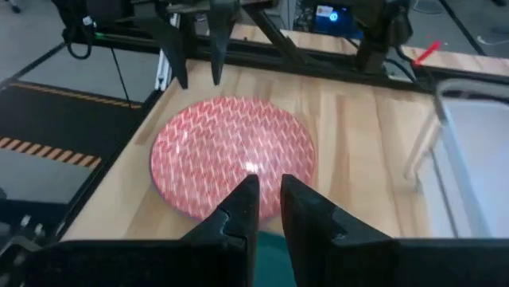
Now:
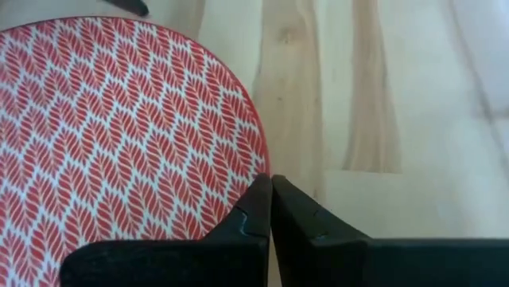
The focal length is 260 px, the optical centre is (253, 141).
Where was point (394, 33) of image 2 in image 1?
[357, 150]
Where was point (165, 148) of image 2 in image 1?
hidden
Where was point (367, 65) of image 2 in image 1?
[343, 162]
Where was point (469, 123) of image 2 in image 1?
[386, 193]
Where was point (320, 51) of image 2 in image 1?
[322, 153]
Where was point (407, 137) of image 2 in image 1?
[358, 195]
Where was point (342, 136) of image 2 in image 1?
[329, 191]
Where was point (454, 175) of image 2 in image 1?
[376, 213]
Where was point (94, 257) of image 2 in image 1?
on the gripper
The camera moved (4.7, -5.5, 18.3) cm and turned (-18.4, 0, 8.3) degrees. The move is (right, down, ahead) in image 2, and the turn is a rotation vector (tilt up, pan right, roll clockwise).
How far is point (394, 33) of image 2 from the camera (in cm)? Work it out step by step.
In image 1: (357, 150)
Lens distortion: small
Without the rotation = (357, 150) rotated by (18.4, 0, -8.3) degrees = (356, 48)
Disparity in x = 356 - 394 = -38 px
Pixels from centre = 356 - 253 = 103 px
Depth = (focal length * move right - pixels from centre * move ahead) / disparity = (260 * 4.7 - 103 * 18.3) / (-38) = (1222 - 1884.9) / (-38) = -662.9 / (-38) = 17.4 cm
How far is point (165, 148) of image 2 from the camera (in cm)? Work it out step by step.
In image 1: hidden, so can't triangulate
Estimated depth ≈ 14.4 cm
